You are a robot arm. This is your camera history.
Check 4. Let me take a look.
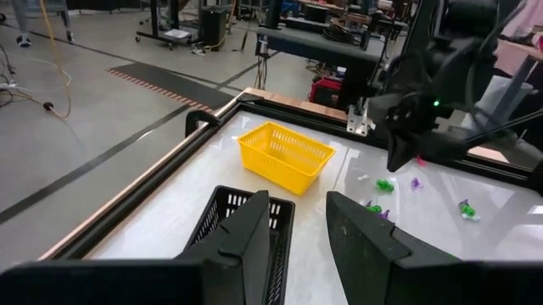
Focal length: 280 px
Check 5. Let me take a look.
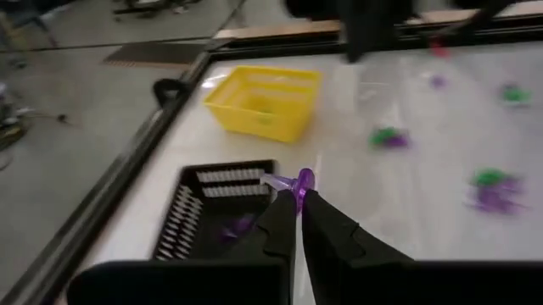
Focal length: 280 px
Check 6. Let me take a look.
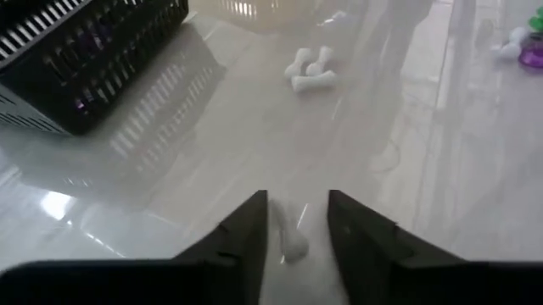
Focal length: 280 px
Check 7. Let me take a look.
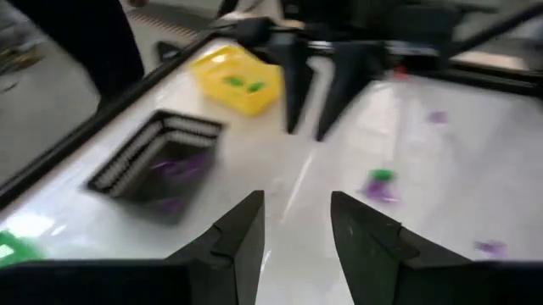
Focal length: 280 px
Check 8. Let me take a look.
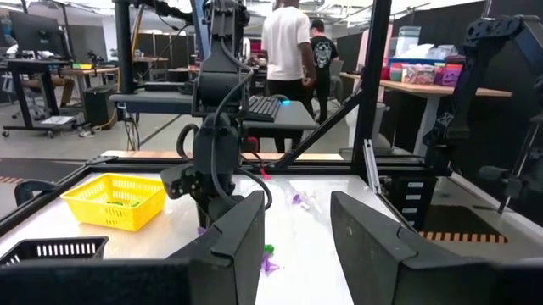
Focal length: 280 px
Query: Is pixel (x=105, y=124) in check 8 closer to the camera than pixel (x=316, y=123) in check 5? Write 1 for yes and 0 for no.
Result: 0
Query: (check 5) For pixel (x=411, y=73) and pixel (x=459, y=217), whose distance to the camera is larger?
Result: Pixel (x=411, y=73).
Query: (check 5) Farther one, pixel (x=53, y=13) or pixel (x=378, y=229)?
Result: Pixel (x=53, y=13).
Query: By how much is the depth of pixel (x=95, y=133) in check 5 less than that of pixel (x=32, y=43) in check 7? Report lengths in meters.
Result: 0.38 metres.
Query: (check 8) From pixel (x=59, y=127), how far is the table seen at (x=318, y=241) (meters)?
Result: ~4.46 metres.
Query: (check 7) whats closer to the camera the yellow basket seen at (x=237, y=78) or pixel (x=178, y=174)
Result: Pixel (x=178, y=174).
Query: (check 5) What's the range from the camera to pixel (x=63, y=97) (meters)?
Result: ~2.53 metres.
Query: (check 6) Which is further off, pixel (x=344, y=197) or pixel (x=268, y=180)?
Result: Pixel (x=268, y=180).
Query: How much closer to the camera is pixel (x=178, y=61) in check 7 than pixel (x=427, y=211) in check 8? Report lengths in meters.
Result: 0.22 metres.
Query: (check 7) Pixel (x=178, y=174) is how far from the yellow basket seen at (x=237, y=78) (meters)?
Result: ~0.26 metres.
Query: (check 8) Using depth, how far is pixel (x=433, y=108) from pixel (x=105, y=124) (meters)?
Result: ~4.20 metres.
